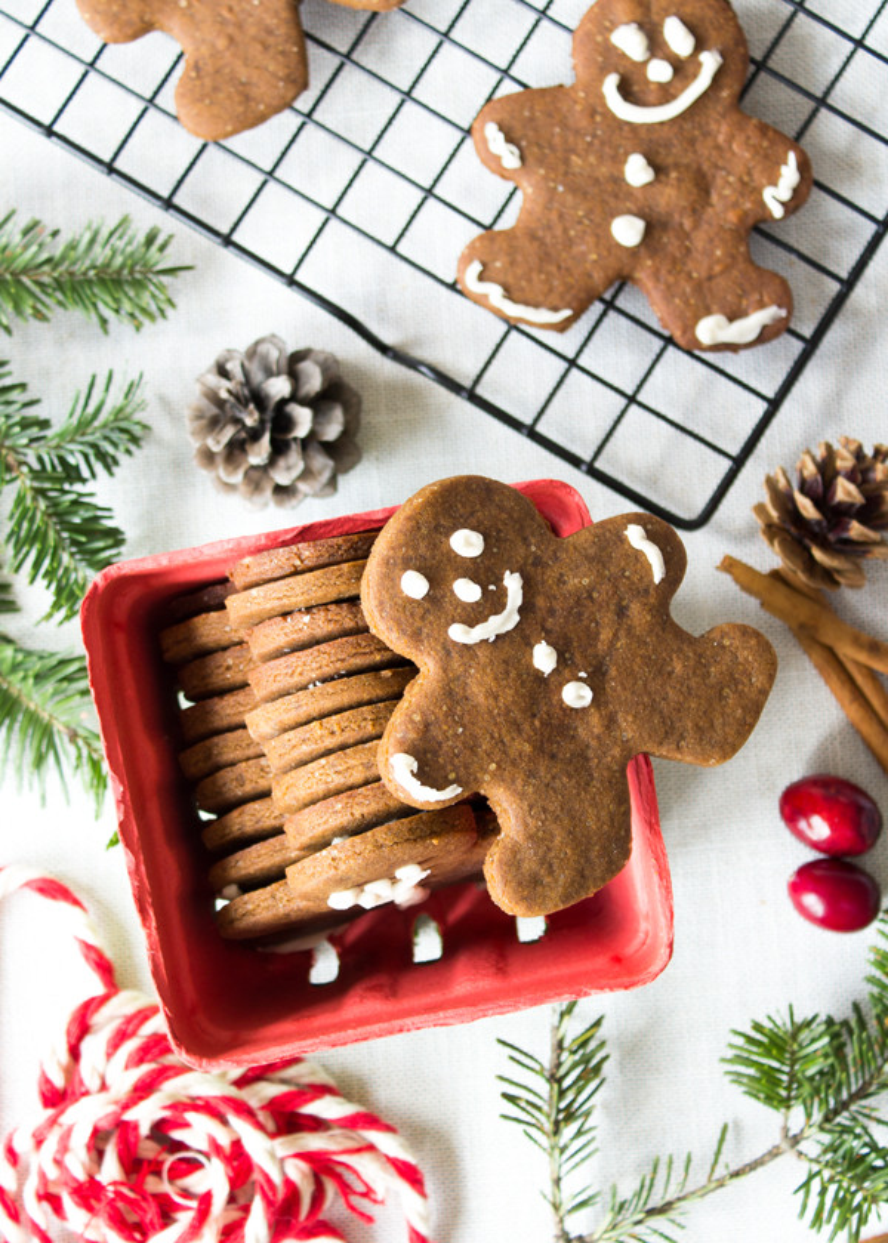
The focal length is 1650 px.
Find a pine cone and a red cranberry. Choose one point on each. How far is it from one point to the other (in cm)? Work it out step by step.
Pine cone: pixel (276, 422), depth ≈ 35.9 cm
Red cranberry: pixel (835, 894), depth ≈ 36.3 cm
Difference in the image plane ≈ 16.0 cm
Depth difference = 36.3 - 35.9 = 0.4 cm
Straight-line distance = sqrt(difference in the image plane^2 + depth difference^2) = sqrt(16.0^2 + 0.4^2) = 16.0 cm
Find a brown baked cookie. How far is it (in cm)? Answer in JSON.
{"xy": [546, 676], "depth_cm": 29.4}
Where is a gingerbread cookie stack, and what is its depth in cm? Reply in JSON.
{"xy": [301, 748], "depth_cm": 29.8}
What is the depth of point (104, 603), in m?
0.309
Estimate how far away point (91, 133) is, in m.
0.374
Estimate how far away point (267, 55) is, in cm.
35.1
